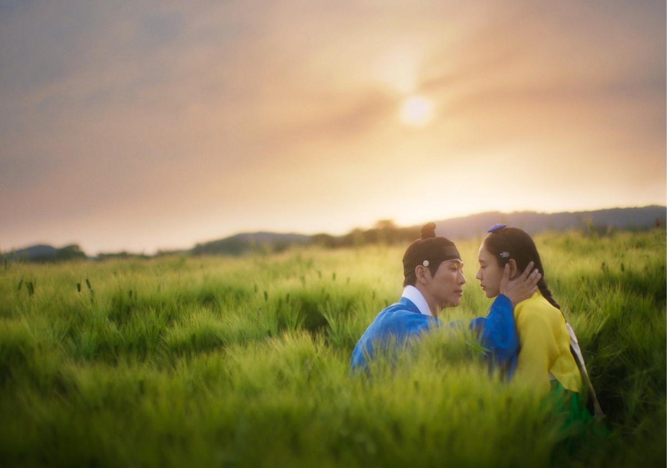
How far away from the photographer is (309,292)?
4648 millimetres

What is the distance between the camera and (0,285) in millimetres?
4902

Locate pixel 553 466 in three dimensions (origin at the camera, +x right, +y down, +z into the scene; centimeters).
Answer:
(100, 105, 183)

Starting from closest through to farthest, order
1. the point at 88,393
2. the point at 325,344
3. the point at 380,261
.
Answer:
1. the point at 88,393
2. the point at 325,344
3. the point at 380,261

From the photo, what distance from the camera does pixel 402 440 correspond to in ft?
5.27

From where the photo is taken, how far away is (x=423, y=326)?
2760 mm

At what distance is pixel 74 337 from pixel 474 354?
129 inches

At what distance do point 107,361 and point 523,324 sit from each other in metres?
3.05

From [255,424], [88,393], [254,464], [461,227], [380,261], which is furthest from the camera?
[380,261]

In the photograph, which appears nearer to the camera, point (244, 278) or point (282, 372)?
point (282, 372)

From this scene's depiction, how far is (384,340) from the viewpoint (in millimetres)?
2775

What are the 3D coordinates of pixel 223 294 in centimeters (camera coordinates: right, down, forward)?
(-137, 76, 505)

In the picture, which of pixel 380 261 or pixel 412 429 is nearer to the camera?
pixel 412 429

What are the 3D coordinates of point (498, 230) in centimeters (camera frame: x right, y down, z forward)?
(119, -3, 290)

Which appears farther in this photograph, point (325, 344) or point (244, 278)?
point (244, 278)

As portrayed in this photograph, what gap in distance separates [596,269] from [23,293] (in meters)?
6.61

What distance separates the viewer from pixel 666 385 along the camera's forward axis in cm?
280

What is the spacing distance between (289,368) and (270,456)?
1.03m

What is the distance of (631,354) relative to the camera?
10.5 feet

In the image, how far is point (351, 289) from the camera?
4.69 m

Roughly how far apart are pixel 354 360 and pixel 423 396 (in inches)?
42.6

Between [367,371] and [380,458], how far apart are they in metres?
1.12

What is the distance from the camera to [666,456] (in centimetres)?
166
